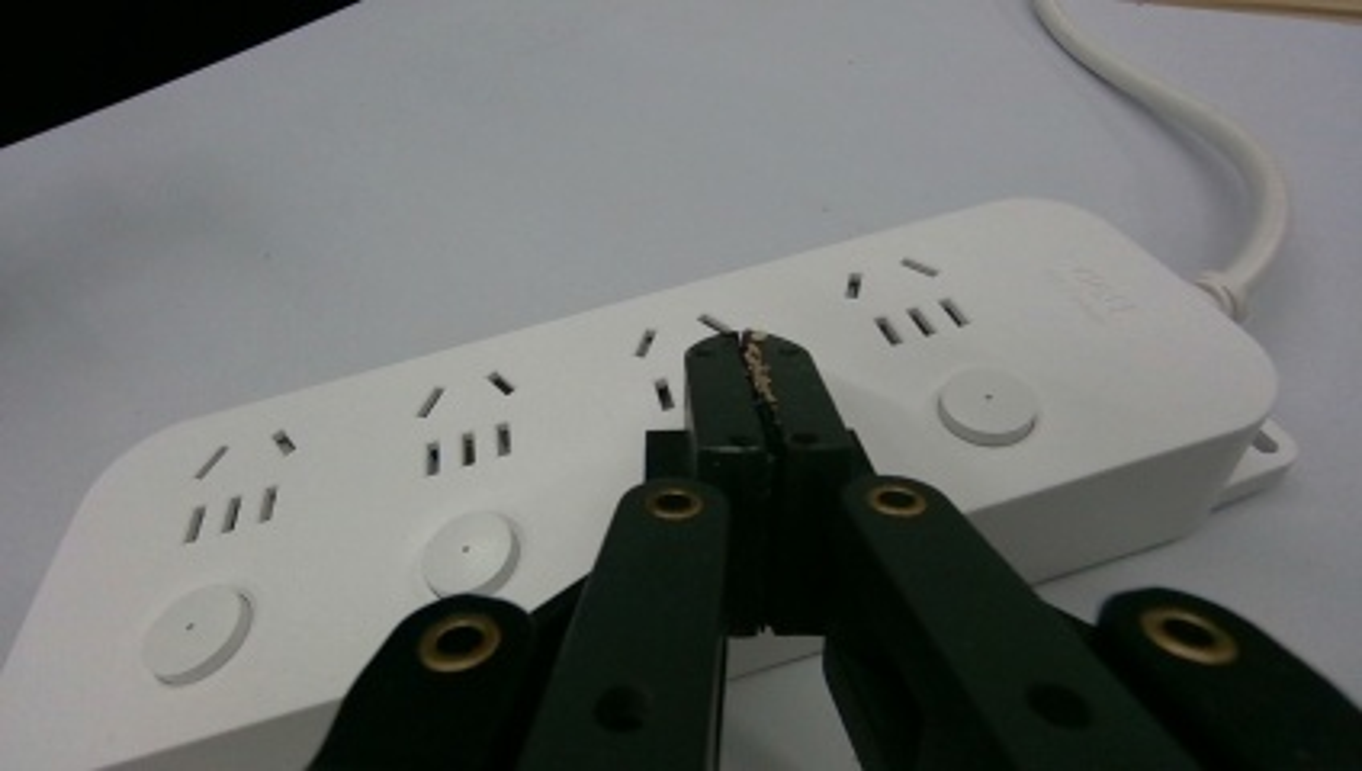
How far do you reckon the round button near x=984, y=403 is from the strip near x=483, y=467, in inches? It comes to 3.2 inches.
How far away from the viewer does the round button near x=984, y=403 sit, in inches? Roughly 4.3 inches from the viewpoint.
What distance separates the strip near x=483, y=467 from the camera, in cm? Roughly 11.7 centimeters.
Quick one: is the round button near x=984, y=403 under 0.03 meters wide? yes
